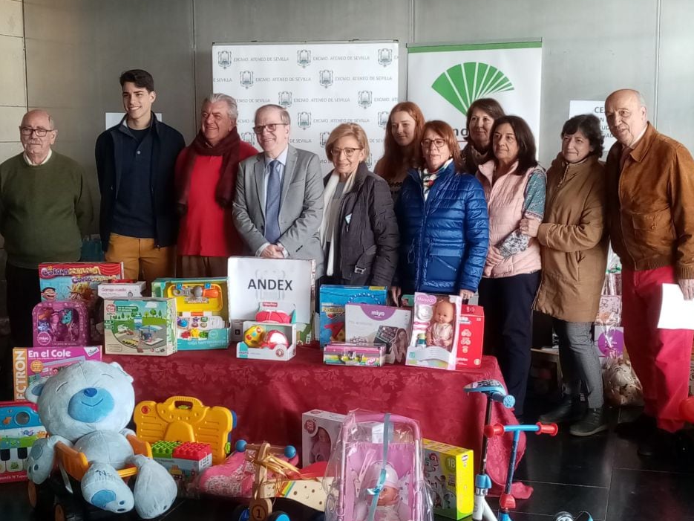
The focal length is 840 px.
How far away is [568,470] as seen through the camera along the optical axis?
11.5 ft

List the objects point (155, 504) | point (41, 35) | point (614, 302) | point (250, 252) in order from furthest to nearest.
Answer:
point (41, 35) > point (614, 302) > point (250, 252) > point (155, 504)

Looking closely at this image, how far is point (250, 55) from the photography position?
547cm

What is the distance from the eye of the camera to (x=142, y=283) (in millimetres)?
3449

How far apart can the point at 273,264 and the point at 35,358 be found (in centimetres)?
101

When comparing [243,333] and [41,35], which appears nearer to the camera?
[243,333]

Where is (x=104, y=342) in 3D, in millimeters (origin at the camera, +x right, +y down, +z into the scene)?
(-988, 332, 3389)

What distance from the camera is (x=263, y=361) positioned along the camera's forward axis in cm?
324

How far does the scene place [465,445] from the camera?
3.11m

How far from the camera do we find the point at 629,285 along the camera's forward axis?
3.78m

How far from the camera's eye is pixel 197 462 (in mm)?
3085

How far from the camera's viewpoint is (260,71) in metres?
5.46

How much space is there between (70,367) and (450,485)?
1.40 meters

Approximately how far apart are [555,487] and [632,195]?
129 cm

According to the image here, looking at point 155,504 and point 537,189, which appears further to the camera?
point 537,189

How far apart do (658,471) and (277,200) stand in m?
1.99

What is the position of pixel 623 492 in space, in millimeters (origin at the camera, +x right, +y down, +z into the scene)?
(1074, 899, 3272)

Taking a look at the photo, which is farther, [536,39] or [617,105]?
[536,39]

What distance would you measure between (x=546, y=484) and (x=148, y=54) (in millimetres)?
3965

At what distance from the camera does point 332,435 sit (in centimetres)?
305

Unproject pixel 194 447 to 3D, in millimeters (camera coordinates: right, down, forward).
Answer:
(-570, 700, 3122)

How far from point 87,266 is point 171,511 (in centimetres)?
109

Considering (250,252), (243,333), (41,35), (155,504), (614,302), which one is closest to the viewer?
(155,504)
